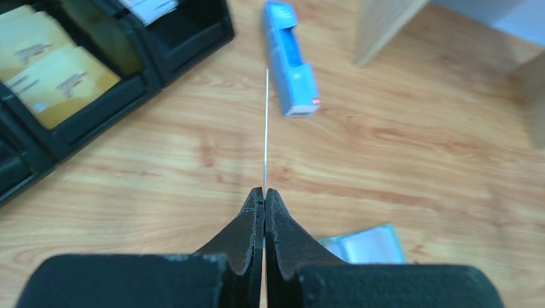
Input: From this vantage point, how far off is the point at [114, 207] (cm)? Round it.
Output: 29
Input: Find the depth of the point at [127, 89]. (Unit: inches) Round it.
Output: 12
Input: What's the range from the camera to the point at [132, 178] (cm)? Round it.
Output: 31
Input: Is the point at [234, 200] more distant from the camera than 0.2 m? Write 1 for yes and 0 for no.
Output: 1
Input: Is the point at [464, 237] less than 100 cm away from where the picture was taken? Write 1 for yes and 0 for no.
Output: 1
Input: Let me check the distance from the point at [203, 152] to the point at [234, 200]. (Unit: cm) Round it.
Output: 6
